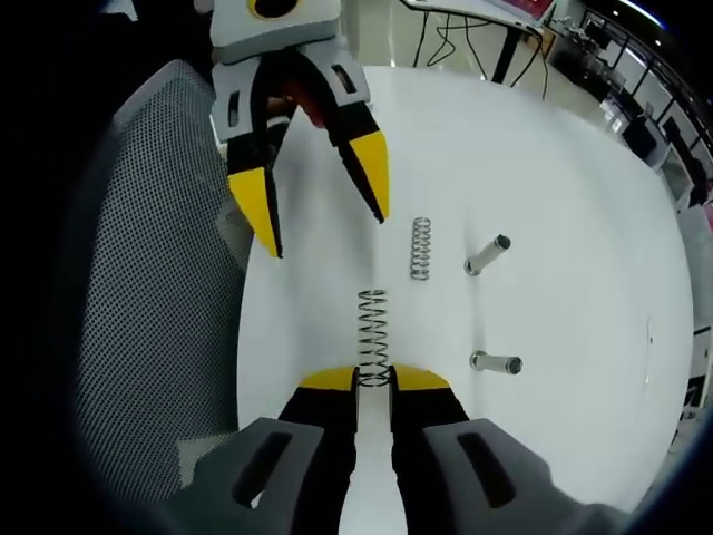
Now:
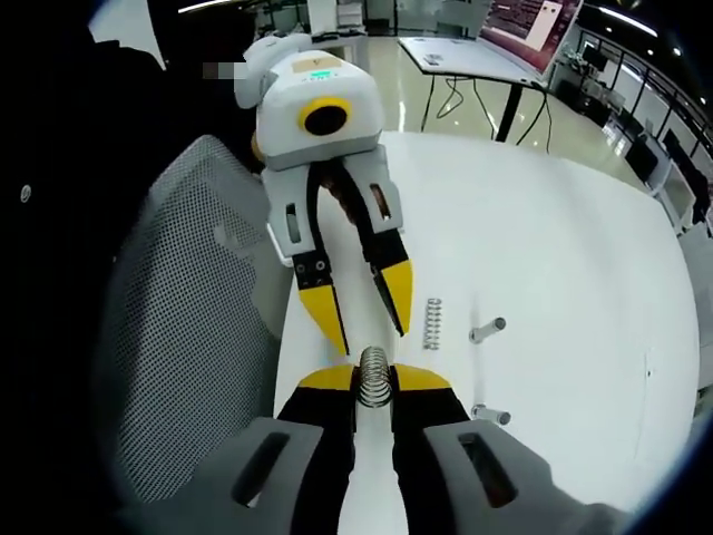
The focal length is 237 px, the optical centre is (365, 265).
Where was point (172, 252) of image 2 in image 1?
[129, 178]
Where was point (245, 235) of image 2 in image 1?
[210, 158]
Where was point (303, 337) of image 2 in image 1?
[271, 266]
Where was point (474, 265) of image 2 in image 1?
[467, 189]
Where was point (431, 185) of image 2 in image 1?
[418, 111]
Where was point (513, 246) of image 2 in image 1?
[509, 176]
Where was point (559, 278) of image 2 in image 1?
[561, 216]
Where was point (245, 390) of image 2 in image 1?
[208, 334]
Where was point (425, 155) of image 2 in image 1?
[412, 86]
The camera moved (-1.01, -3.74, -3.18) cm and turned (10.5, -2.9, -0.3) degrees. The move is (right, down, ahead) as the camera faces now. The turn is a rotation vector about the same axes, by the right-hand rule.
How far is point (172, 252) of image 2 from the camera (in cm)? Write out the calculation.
In image 1: (129, 178)
Lens distortion: too large to triangulate
Estimated depth ≈ 15.5 cm
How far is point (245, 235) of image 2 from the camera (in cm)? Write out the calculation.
In image 1: (210, 158)
Lens distortion: too large to triangulate
Estimated depth ≈ 22.8 cm
